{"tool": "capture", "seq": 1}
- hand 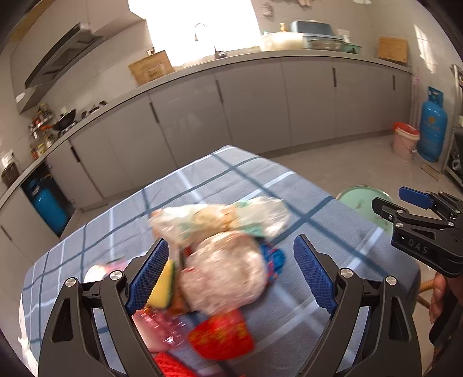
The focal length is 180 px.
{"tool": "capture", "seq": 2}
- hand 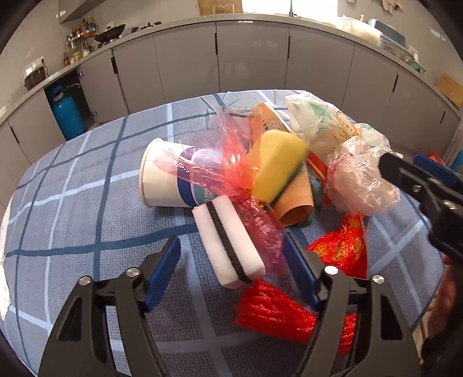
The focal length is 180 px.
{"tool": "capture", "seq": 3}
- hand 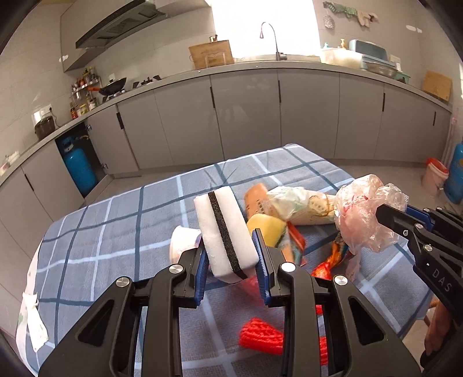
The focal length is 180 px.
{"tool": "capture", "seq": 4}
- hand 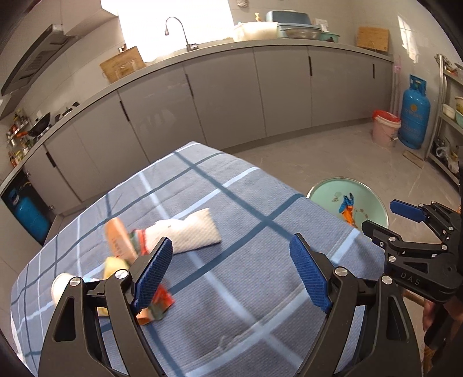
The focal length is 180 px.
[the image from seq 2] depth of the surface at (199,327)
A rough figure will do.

Around 11 cm

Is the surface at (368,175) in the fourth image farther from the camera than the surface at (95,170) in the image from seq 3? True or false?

False

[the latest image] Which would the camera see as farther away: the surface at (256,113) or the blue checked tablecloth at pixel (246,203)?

The surface at (256,113)

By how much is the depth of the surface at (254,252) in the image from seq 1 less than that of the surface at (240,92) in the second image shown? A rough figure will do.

19 cm

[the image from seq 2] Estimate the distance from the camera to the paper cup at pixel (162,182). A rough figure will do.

Around 14 cm

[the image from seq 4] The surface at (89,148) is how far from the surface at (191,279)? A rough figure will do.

Around 127 cm

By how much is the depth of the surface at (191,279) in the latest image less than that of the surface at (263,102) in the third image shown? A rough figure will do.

83 cm

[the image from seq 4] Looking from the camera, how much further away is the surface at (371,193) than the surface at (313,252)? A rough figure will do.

Around 26 cm

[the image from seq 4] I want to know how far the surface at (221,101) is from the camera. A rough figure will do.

Around 101 cm

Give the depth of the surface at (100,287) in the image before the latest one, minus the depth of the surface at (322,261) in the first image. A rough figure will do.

14 cm

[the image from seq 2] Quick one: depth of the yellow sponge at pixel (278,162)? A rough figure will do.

Around 13 cm

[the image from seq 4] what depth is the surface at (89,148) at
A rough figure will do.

Around 95 cm

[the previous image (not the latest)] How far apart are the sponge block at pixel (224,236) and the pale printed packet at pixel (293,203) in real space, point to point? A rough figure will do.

Around 15 cm

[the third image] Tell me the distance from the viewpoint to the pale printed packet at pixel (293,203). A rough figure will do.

Around 22 cm

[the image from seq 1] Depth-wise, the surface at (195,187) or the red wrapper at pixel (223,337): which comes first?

The red wrapper at pixel (223,337)

